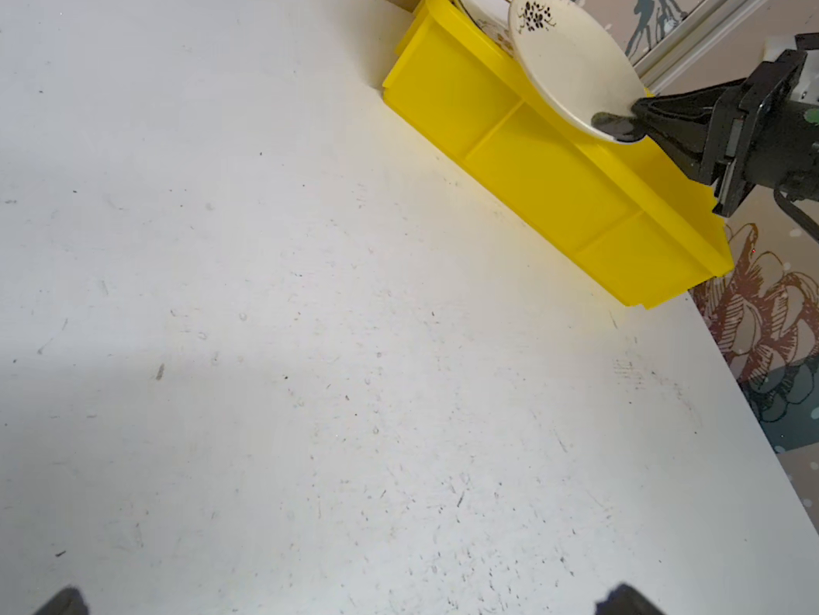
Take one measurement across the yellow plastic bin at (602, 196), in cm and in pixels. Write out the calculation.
Real size ≈ 35.6 cm
Opposite edges: (421, 0), (698, 283)
Apparent size = √((698 − 421)² + (283 − 0)²) = 396 px
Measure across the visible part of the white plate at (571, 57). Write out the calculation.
Real size ≈ 13.5 cm
Opposite edges: (512, 3), (627, 117)
Apparent size = √((627 − 512)² + (117 − 3)²) = 162 px
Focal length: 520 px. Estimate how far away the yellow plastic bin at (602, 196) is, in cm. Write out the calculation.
Depth = focal length × real size / apparent size = 520 × 35.6 / 396 = 46.7 cm
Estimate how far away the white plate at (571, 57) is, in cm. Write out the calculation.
Depth = focal length × real size / apparent size = 520 × 13.5 / 162 = 43.3 cm
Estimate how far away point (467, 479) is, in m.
0.33
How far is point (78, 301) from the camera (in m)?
0.25
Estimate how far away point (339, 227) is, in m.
0.37
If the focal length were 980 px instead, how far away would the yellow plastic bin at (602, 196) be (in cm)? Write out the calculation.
Depth = focal length × real size / apparent size = 980 × 35.6 / 396 = 88.1 cm
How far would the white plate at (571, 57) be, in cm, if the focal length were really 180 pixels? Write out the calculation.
Depth = focal length × real size / apparent size = 180 × 13.5 / 162 = 15.0 cm
